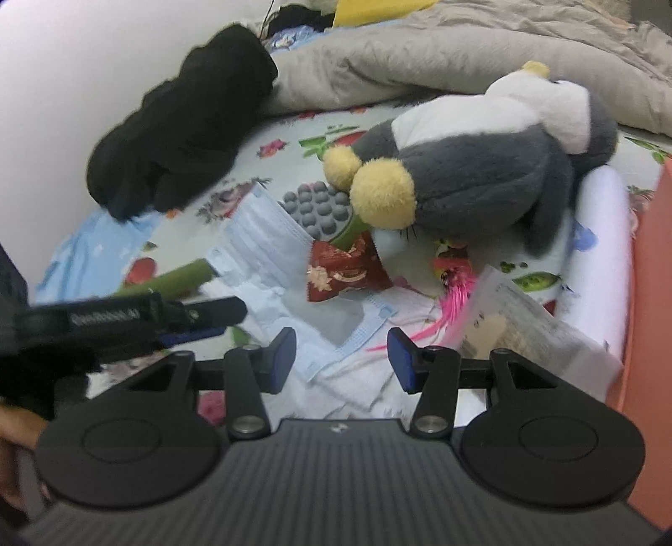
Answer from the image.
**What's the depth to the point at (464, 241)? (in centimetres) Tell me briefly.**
Close to 24.5 cm.

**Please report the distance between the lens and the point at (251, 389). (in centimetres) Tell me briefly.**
Close to 7.7 cm.

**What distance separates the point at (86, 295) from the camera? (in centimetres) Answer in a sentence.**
I'd say 41.6 cm.

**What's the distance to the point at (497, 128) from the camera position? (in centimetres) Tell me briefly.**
About 20.4 cm from the camera.

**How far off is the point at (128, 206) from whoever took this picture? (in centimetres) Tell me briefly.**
Depth: 50.7 cm.

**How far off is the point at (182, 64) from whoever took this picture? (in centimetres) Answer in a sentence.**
It's roughly 45.6 cm from the lens.

